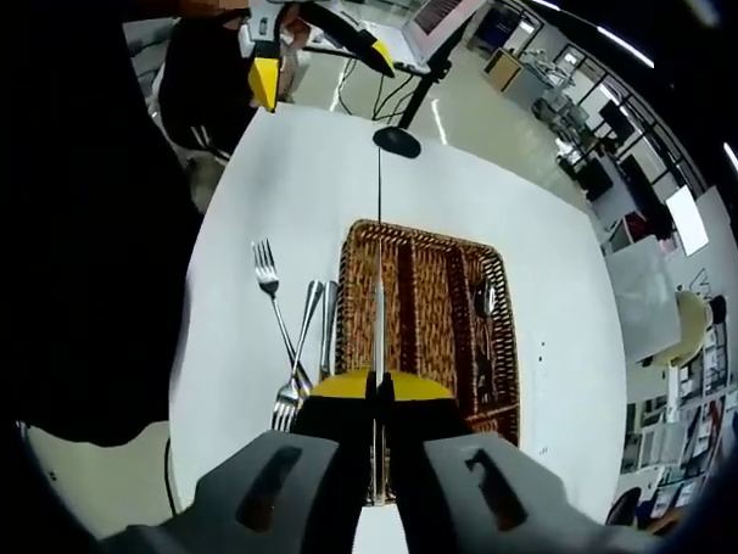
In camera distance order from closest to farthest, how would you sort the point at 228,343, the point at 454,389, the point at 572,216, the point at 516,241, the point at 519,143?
the point at 228,343, the point at 454,389, the point at 516,241, the point at 572,216, the point at 519,143

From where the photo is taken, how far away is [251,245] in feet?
1.054

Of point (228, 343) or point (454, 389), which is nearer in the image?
point (228, 343)

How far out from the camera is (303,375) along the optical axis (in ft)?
0.931

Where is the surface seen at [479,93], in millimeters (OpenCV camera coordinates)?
(1698, -2821, 2956)

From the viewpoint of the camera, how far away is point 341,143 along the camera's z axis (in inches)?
17.41

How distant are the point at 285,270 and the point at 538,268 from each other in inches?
20.54

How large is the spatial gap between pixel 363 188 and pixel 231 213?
0.713 feet

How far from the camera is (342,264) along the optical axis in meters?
0.337

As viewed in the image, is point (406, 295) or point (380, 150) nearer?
point (406, 295)

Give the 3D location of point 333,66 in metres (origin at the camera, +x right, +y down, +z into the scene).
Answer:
(-0.387, -2.142, 1.963)

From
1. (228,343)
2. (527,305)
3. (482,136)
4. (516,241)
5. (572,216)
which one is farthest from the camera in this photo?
(482,136)

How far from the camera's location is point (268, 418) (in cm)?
25.1

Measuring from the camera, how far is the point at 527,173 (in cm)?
236.0

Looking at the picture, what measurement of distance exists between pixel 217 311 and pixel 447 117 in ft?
9.119

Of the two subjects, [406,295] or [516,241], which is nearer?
[406,295]

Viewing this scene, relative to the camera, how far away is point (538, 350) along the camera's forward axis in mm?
408

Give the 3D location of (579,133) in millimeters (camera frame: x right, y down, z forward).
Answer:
(4314, -2877, 3309)

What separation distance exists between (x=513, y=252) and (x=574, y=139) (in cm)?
560.4

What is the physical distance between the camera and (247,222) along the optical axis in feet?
1.085

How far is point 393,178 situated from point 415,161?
0.284 ft

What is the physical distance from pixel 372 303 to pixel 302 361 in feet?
0.385

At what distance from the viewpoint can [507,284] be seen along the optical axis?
36.7 centimetres
